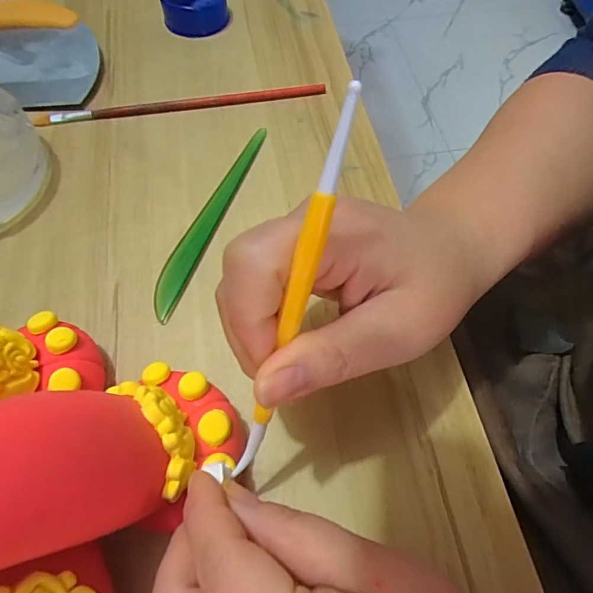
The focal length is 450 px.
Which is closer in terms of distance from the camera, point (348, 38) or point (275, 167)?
point (275, 167)

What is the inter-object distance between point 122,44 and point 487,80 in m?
1.165

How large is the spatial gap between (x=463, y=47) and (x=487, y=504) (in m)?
1.404

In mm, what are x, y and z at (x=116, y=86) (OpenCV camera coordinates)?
(-134, -156, 331)

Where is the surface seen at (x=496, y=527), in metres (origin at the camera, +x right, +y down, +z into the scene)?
(0.089, 0.102, 0.198)

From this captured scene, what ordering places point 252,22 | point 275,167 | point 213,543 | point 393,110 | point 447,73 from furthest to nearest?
point 447,73, point 393,110, point 252,22, point 275,167, point 213,543

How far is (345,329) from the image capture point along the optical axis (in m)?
0.147

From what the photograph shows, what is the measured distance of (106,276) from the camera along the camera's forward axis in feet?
0.838

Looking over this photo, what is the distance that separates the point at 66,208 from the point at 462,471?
0.885 ft

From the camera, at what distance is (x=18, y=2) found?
0.351 metres

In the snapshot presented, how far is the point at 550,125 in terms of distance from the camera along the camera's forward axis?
22.7 centimetres

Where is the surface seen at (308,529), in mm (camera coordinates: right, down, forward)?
(4, 76, 145)

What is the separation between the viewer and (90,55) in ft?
1.091

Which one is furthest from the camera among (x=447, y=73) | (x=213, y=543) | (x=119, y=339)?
(x=447, y=73)

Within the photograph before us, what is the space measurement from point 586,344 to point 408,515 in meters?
0.202

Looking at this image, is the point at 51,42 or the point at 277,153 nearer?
the point at 277,153

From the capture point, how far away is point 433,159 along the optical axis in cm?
106.1

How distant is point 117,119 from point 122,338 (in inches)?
6.57

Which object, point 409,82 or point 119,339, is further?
point 409,82

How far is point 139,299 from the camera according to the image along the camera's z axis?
248mm

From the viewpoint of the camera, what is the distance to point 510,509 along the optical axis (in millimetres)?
201

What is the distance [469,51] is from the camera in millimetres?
1270

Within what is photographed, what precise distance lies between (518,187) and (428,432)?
122mm
